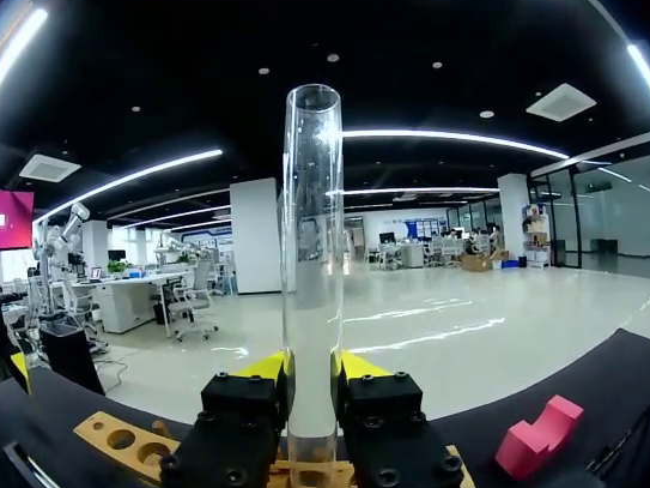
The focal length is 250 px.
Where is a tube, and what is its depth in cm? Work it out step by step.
Pixel: (313, 161)
Endpoints: (283, 292), (341, 292)
Apparent size = 341 − 283 = 58 px
Actual size ≈ 2.1 cm
Depth = focal length × actual size ÷ apparent size = 250 × 2.1 ÷ 58 = 9.1 cm
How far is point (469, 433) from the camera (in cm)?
17.1
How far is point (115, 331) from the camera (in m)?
2.557
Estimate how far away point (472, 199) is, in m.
5.513
